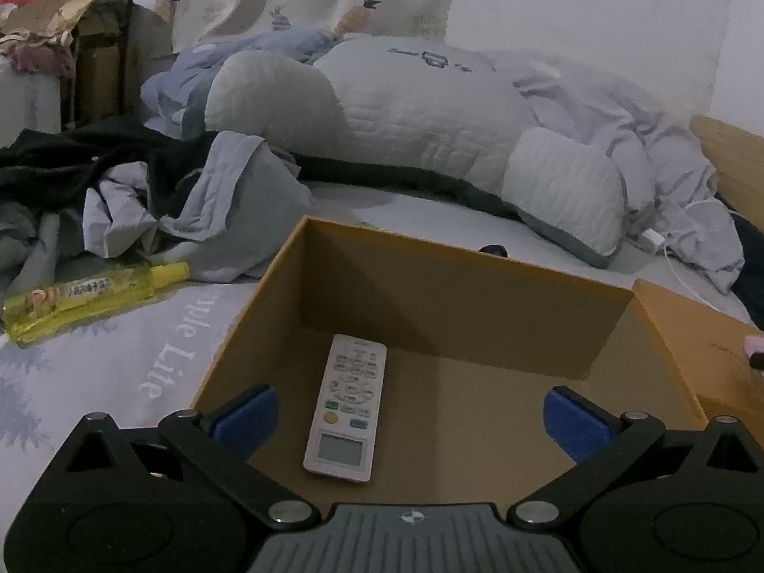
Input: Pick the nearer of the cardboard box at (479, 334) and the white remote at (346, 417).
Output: I'd say the white remote.
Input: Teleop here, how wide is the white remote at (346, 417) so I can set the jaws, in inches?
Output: It's about 1.8in across.
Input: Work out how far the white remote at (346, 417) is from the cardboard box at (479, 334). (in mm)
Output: roughly 140mm
